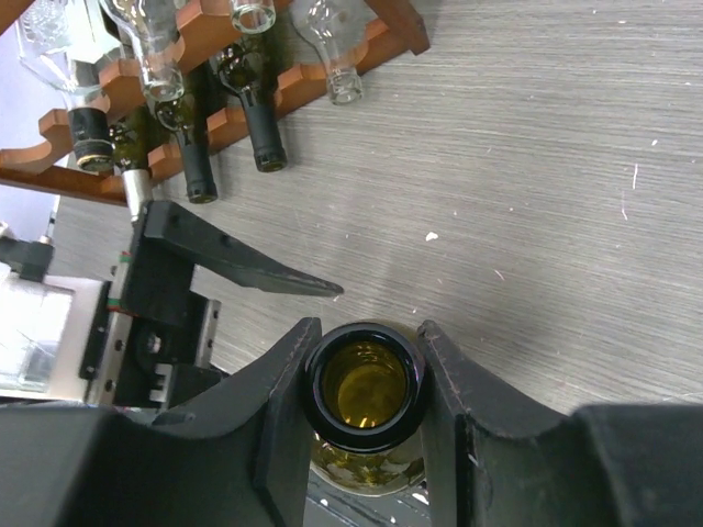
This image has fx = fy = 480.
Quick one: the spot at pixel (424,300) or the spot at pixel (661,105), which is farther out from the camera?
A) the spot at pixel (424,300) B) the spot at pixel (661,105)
A
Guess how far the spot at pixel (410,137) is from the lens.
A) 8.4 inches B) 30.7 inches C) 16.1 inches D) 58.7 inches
C
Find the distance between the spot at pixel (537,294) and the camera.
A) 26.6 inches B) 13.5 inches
B
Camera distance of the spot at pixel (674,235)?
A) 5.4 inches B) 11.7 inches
B
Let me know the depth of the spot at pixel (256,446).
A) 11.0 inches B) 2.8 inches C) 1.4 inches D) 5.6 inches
B
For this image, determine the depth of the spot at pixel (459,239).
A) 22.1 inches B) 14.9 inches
B
